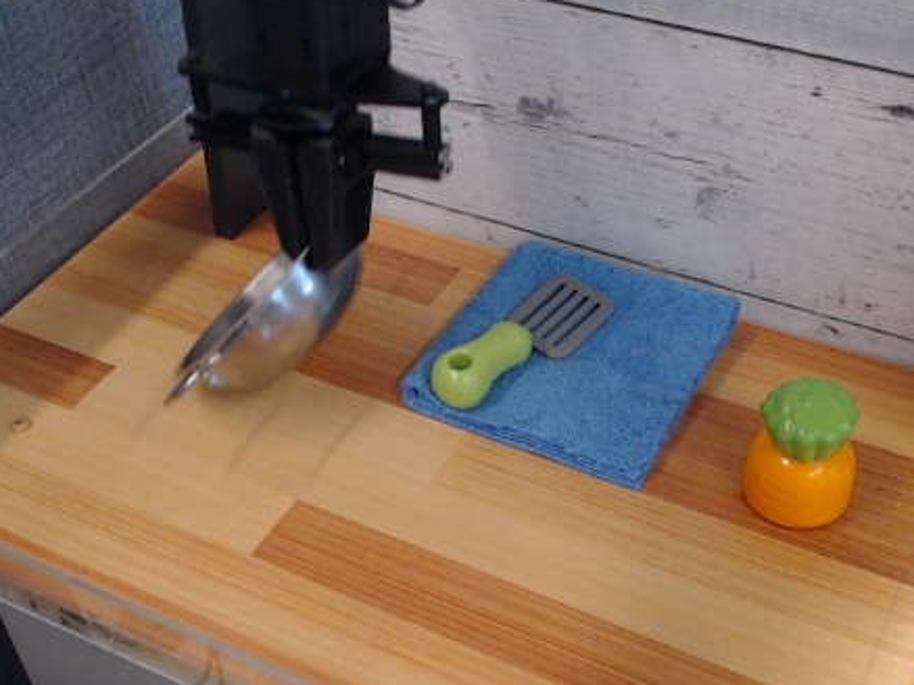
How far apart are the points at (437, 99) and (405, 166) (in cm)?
2.7
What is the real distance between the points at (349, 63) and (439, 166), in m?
0.046
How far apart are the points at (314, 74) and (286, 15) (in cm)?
2.0
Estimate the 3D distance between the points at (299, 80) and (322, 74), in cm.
0.9
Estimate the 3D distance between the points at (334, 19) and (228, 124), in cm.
6.2
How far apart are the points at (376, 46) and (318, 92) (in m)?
0.035
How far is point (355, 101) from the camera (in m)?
0.416
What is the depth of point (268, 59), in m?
0.419
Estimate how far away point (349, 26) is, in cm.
41.9
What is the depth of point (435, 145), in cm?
42.2
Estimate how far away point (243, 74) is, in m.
0.435
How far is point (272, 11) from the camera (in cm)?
40.8
